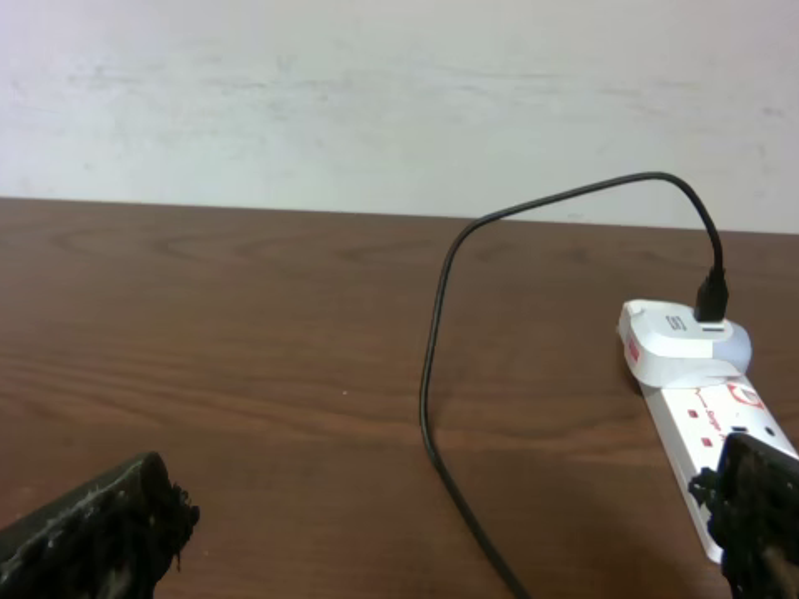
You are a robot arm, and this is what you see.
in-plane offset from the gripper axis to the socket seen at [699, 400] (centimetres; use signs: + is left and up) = -16.0, -11.8
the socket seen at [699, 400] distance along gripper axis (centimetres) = 19.5
